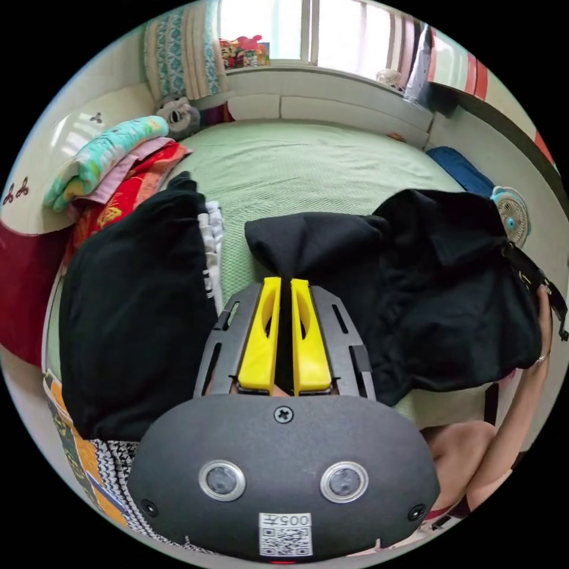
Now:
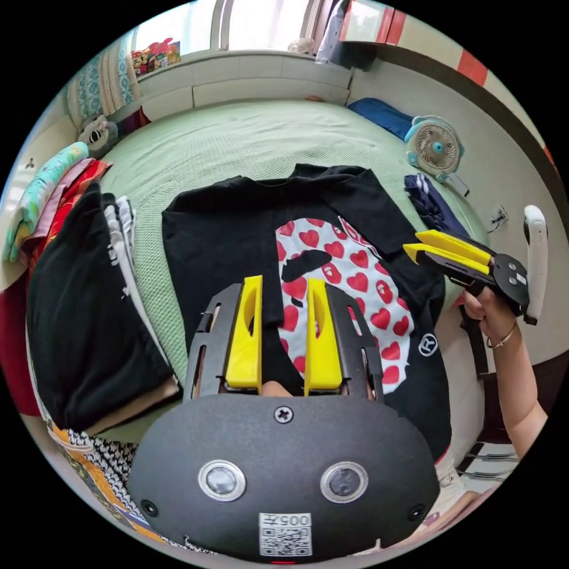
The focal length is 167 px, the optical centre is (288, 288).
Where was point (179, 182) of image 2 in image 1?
[278, 205]
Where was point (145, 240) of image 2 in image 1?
[235, 263]
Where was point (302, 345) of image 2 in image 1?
hidden
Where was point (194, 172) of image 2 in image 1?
[294, 199]
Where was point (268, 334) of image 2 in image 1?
hidden
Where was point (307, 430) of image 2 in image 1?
on the gripper
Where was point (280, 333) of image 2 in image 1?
hidden
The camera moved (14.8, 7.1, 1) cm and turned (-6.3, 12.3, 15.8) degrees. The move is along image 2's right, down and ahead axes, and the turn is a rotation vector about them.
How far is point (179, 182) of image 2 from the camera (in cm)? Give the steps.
In image 1: (278, 205)
Lens distortion: too large to triangulate
Depth by eye ≈ 39.7 cm
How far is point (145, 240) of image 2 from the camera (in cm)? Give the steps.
In image 1: (235, 263)
Lens distortion: too large to triangulate
Depth by eye ≈ 31.9 cm
